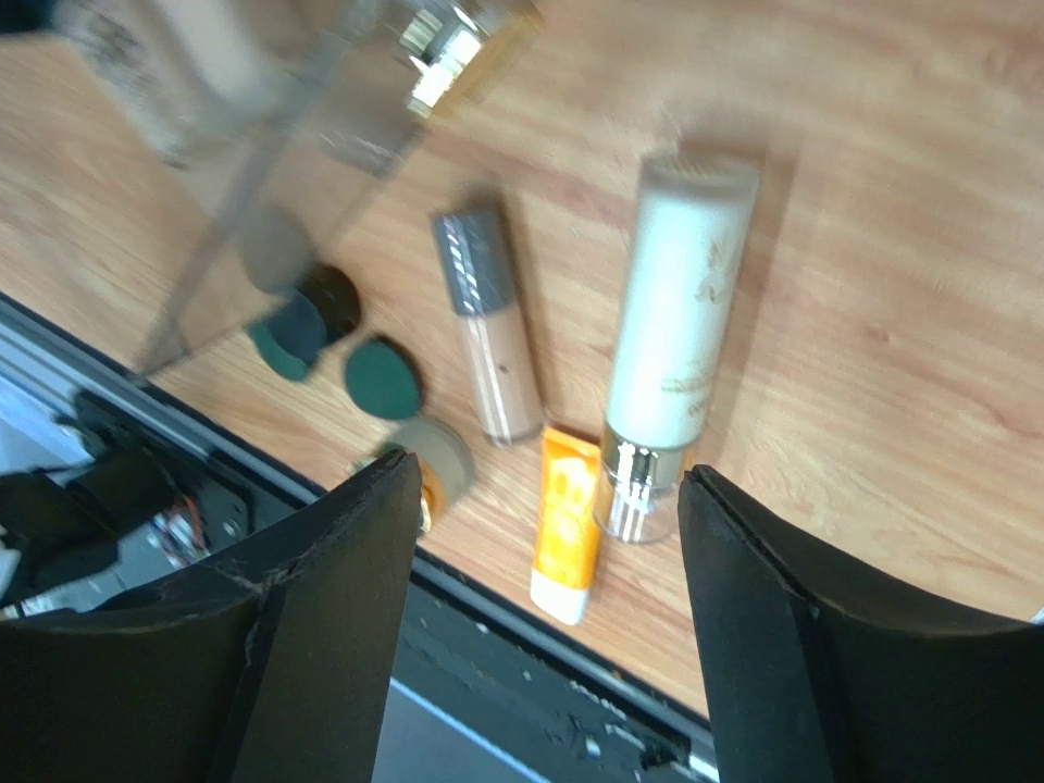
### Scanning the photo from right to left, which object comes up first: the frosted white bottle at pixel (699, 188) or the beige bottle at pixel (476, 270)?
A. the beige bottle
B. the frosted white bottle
B

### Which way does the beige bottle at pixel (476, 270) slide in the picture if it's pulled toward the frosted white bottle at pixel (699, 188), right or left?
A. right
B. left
A

